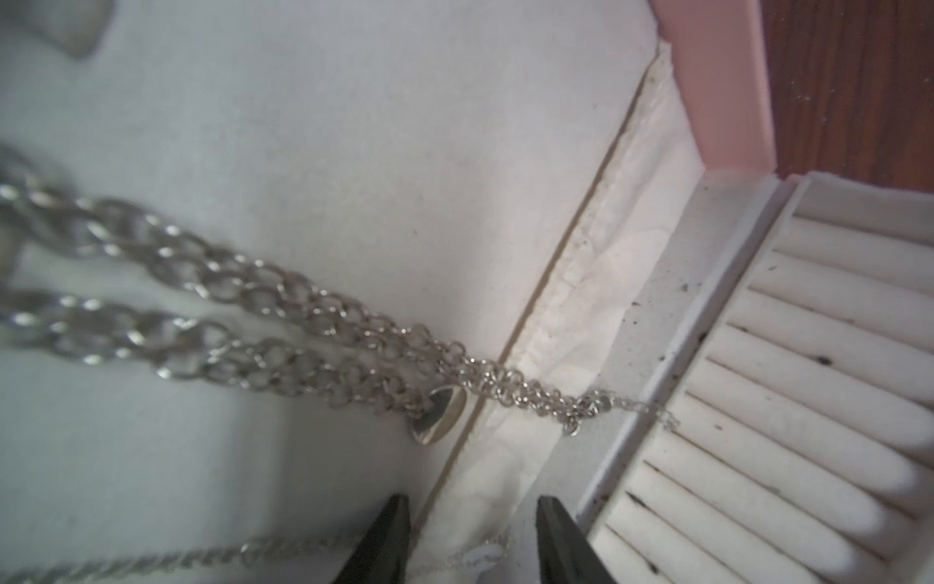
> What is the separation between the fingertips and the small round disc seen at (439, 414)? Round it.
About 1 in straight-line.
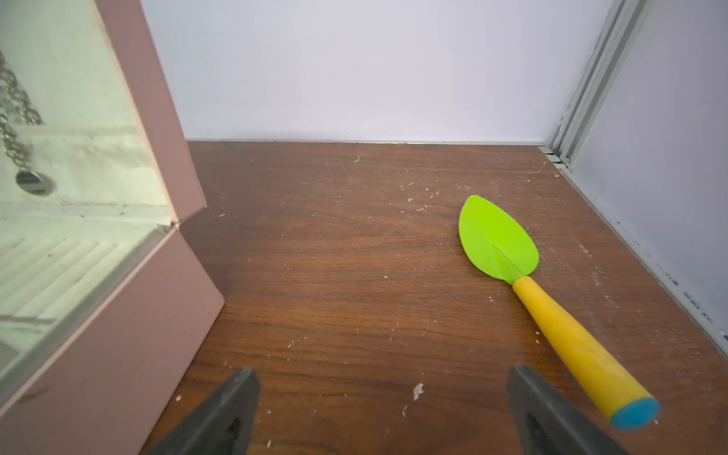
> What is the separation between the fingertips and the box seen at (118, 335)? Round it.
About 6 in straight-line.
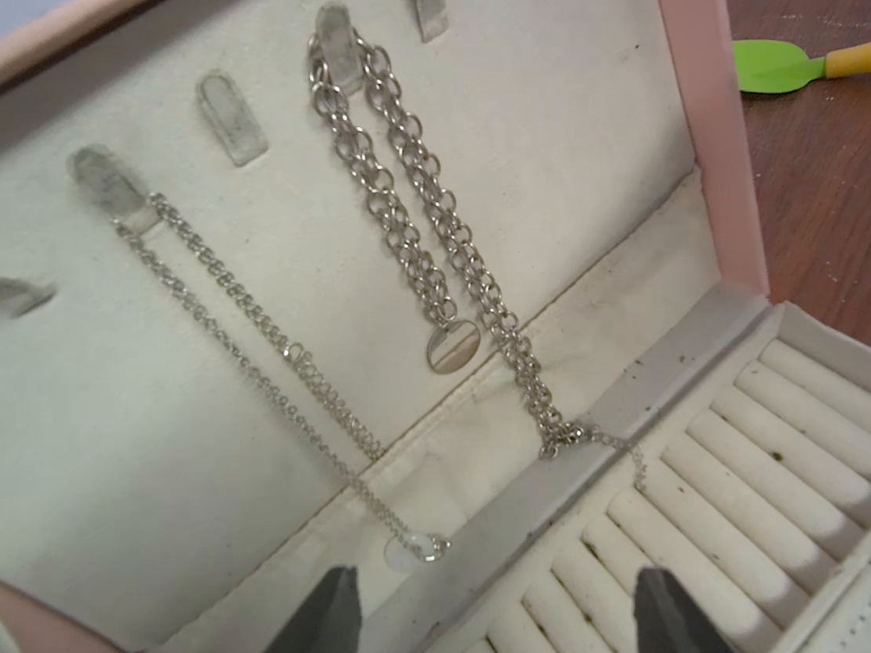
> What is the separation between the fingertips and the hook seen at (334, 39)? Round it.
About 5 in straight-line.
